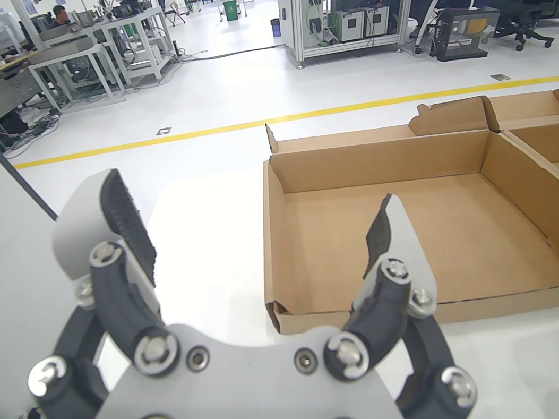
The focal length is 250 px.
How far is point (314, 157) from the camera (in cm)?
37.4
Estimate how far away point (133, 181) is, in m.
1.87
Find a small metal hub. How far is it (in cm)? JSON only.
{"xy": [461, 384], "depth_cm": 5.7}
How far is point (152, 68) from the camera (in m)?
3.55
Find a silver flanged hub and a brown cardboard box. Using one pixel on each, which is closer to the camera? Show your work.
Silver flanged hub: pixel (48, 370), depth: about 6.0 cm
Brown cardboard box: pixel (508, 238), depth: about 27.2 cm
Depths: 6.0 < 27.2
Closer: silver flanged hub
